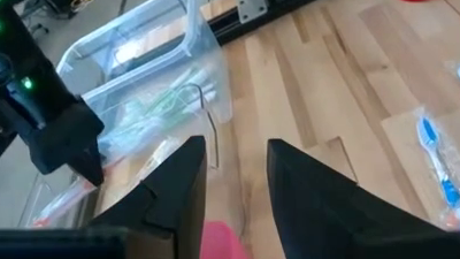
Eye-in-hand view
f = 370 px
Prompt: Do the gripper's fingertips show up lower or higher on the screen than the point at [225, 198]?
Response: Higher.

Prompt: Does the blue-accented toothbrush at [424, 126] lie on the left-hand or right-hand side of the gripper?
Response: Right.

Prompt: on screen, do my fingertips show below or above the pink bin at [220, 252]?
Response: Above.

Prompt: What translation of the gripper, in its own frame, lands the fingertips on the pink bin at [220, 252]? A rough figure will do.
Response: 1 cm right, then 22 cm down, then 19 cm forward.

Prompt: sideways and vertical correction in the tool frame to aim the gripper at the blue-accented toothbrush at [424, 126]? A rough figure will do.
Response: 21 cm right, then 10 cm down.

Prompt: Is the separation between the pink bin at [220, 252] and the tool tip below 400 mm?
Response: Yes.

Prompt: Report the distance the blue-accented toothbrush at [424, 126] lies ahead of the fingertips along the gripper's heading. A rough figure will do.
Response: 23 cm.

